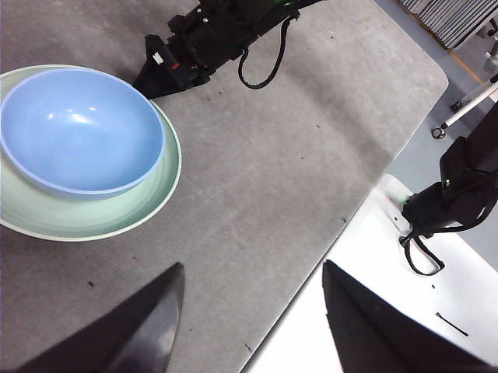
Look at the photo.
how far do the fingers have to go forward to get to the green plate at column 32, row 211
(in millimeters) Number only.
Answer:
181
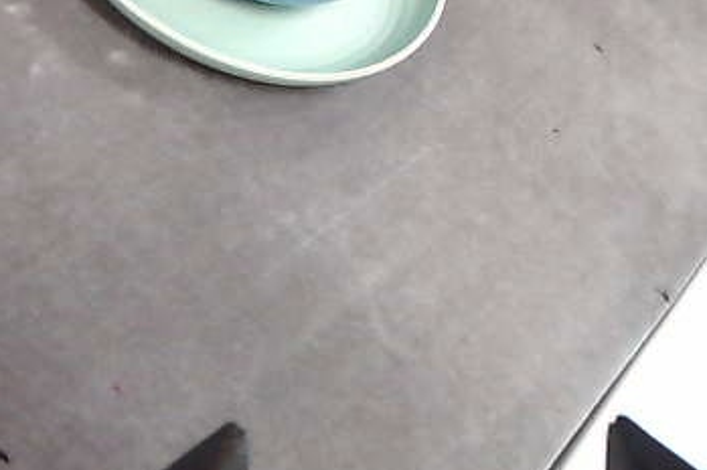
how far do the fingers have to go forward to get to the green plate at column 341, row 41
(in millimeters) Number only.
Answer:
359
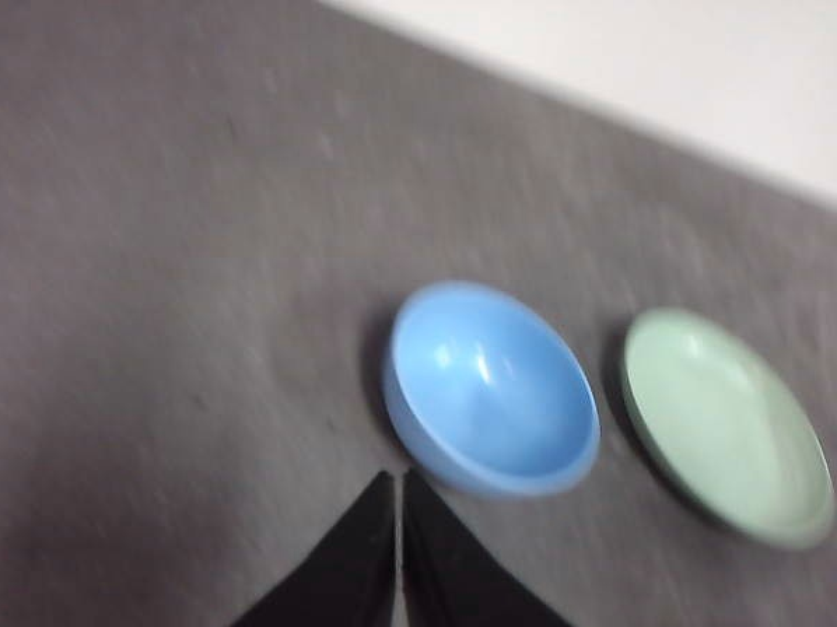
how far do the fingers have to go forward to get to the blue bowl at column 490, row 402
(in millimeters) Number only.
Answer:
262
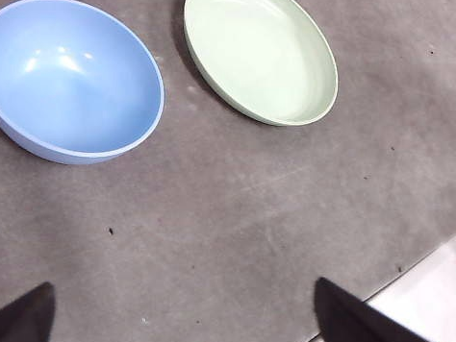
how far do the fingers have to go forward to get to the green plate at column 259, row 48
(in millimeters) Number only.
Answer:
427
